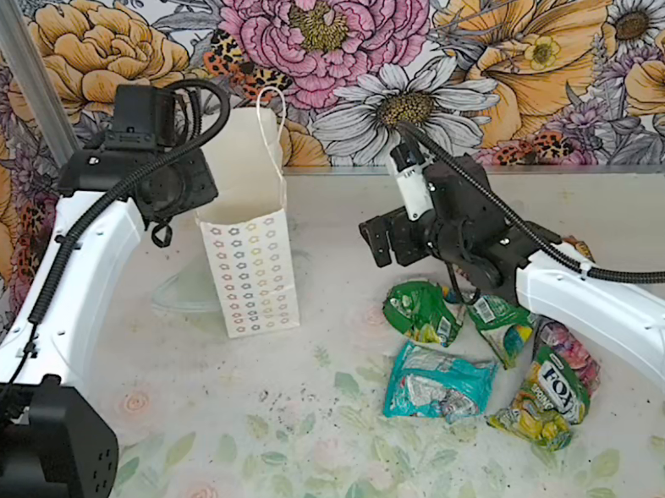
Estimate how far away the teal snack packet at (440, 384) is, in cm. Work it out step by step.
Edges: (433, 418), (448, 351)
Physical size ~ 9.7 cm
Apparent size = sqrt((448 - 433)**2 + (418 - 351)**2) = 69 px
Focal length ~ 640 px
Distance from the camera = focal length * physical size / apparent size = 640 * 9.7 / 69 = 90.0 cm
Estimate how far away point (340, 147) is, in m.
1.24
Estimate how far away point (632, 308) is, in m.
0.55
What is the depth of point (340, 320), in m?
1.03
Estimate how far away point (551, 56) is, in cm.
108.9
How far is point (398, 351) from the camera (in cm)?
98.2
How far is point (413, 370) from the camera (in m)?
0.92
